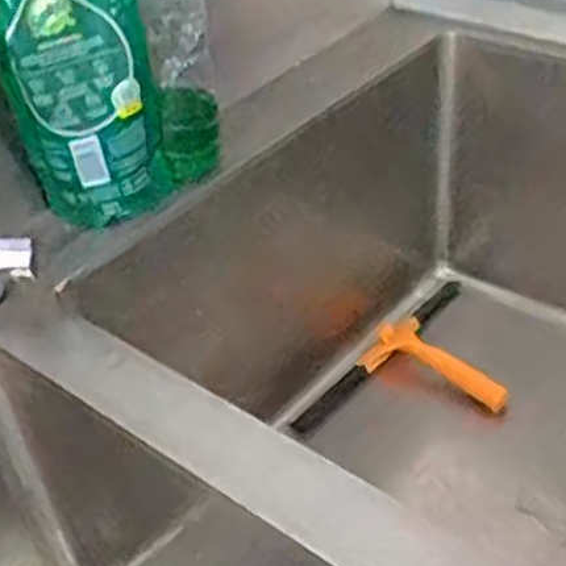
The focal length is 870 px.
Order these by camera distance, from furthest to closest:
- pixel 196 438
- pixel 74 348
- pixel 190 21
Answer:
pixel 190 21 > pixel 74 348 > pixel 196 438

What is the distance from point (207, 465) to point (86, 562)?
28.7 cm

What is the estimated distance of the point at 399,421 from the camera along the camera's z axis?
0.865 metres

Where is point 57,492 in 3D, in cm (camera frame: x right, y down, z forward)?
(-16.5, 15.4, 63.7)

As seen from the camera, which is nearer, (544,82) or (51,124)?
(51,124)

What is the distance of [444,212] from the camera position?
0.957 m

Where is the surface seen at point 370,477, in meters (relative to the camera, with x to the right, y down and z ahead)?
(0.085, 0.188, 0.841)

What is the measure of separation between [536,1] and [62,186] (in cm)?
48.6

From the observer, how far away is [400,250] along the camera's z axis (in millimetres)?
982

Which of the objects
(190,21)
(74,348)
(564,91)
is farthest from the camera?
(564,91)

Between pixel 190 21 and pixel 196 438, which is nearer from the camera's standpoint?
pixel 196 438

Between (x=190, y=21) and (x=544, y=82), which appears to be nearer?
(x=190, y=21)

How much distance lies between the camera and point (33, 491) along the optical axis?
2.066 ft

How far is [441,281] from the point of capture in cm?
99.1

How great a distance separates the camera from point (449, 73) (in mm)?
856

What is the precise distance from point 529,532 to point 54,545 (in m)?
0.396

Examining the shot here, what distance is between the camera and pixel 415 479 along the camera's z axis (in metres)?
0.825

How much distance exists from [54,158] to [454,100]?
42.8 cm

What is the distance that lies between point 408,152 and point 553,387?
0.285 m

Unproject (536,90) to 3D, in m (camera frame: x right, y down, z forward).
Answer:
(0.256, -0.194, 0.884)

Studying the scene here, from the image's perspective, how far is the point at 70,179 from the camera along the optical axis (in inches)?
24.60

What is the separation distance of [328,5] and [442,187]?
237 millimetres

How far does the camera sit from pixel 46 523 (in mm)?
655
